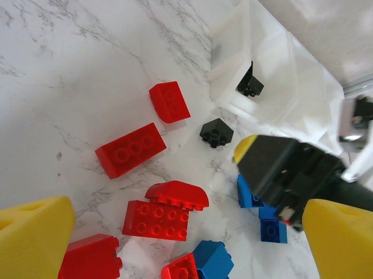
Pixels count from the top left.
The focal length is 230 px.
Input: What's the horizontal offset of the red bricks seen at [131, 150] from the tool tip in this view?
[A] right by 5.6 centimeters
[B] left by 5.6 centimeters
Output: [B]
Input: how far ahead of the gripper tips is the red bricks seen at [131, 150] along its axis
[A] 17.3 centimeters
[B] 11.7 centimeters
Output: [B]
